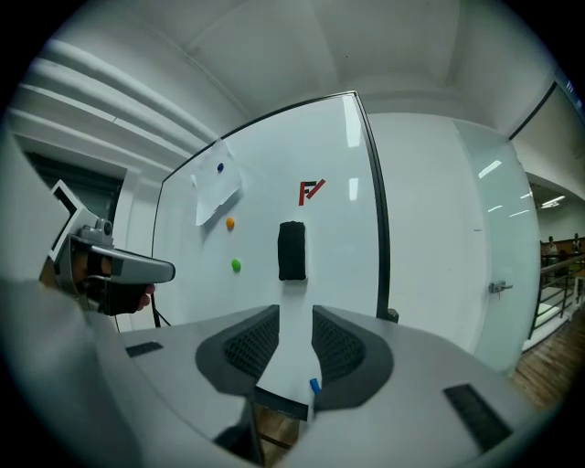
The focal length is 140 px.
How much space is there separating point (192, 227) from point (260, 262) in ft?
1.166

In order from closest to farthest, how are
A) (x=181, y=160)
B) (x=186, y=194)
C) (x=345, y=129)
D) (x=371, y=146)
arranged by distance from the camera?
(x=371, y=146), (x=345, y=129), (x=186, y=194), (x=181, y=160)

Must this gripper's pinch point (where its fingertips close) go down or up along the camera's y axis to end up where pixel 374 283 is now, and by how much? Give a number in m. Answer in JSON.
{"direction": "down", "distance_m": 0.034}

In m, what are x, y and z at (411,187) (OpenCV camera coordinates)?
(0.853, -0.353, 0.799)

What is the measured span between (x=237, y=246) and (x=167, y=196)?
0.701 metres

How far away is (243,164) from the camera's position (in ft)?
1.267

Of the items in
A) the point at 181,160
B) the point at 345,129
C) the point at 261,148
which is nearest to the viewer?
the point at 345,129

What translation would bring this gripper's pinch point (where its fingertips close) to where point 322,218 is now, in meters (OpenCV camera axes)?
(0.063, -0.088, 0.170)

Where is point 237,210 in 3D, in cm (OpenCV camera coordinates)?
(-16.3, -7.2, 37.0)

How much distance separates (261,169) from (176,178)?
0.638 metres

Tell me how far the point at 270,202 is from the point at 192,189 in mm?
432

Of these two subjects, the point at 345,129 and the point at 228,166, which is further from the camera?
the point at 228,166

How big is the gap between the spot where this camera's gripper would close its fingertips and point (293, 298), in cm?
19.1

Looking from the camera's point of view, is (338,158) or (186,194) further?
(186,194)

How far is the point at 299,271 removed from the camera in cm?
24.6

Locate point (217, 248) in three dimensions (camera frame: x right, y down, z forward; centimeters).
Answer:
(-23.6, 3.7, 38.7)

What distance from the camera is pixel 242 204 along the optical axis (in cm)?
36.5

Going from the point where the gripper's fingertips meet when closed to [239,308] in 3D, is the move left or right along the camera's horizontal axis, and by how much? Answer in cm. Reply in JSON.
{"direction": "left", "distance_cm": 14.3}

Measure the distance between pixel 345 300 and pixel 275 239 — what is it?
19.3cm

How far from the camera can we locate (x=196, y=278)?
0.421 m

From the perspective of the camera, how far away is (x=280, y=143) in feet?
1.124

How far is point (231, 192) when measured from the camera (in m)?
0.363

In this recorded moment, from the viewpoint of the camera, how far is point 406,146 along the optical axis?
0.828 meters

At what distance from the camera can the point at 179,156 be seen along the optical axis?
2.884ft

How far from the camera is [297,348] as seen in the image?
26.1cm

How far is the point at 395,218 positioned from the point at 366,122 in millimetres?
799

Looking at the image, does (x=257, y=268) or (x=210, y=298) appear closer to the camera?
(x=257, y=268)
